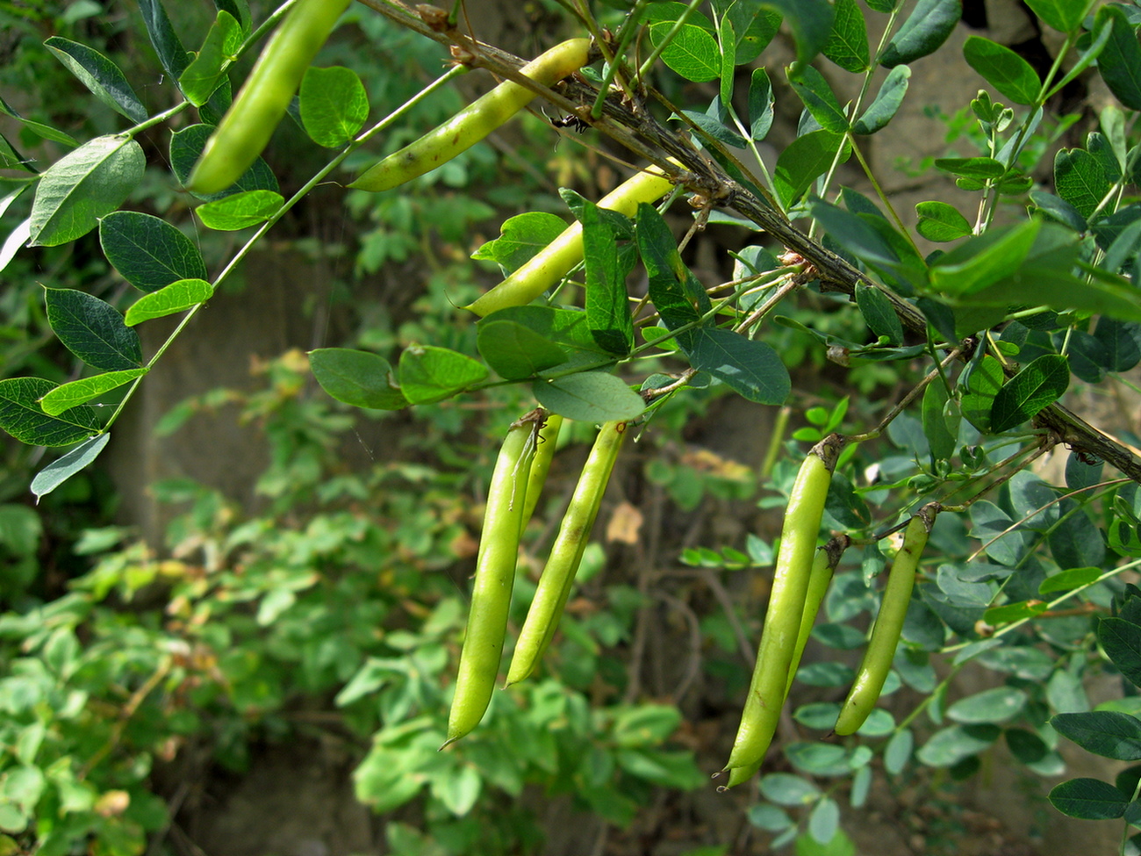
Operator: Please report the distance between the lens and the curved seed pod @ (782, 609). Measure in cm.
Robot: It's roughly 13.8 cm from the lens.
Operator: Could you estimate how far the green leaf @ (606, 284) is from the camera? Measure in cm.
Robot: 13.0 cm or so.
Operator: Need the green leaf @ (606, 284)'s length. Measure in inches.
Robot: That's around 0.8 in.
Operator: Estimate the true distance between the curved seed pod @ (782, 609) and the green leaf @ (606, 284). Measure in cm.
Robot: Close to 4.9 cm.
